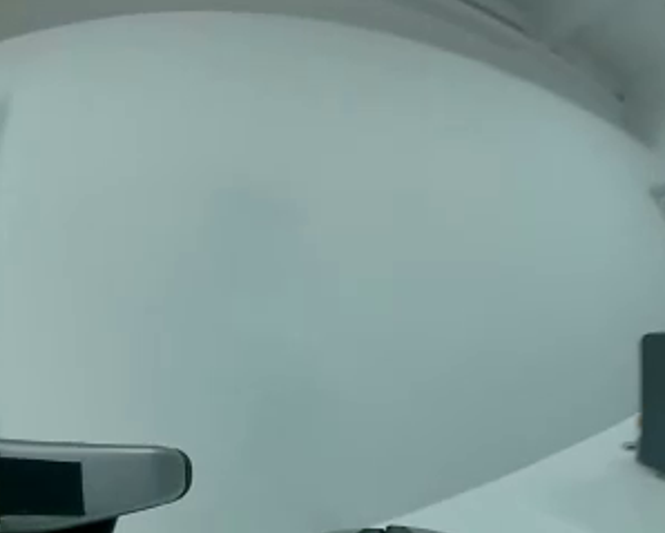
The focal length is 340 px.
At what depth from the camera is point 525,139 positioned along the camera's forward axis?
1783 mm

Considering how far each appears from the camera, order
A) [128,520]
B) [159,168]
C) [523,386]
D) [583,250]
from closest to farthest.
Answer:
[128,520], [159,168], [523,386], [583,250]

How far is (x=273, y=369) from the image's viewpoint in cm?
107.9

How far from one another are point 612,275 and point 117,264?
2.565m

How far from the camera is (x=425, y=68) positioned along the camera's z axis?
1.685 meters

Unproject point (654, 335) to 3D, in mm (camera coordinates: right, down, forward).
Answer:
(512, 79, 389)

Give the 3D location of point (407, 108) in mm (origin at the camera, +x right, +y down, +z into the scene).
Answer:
(325, -750, 1558)

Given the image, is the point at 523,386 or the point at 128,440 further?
the point at 523,386

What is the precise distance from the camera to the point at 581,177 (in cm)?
189.0

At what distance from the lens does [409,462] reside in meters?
1.097

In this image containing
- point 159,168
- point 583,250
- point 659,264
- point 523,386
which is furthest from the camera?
point 659,264

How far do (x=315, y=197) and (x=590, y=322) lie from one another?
163.4 centimetres

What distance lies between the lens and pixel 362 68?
155.5 centimetres

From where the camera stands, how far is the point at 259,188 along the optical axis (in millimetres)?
1250

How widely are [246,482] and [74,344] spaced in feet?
2.317

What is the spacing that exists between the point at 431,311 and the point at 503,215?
2.195 feet

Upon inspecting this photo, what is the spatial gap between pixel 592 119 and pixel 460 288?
208.9cm

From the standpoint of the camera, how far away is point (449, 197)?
1483 millimetres

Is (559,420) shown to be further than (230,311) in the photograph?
Yes

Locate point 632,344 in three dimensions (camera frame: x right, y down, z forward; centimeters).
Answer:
(198.5, 40.6, 168.0)

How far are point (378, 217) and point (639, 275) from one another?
207.1 centimetres

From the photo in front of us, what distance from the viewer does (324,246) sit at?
1.253 meters

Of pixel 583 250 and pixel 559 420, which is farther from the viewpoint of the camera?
pixel 583 250
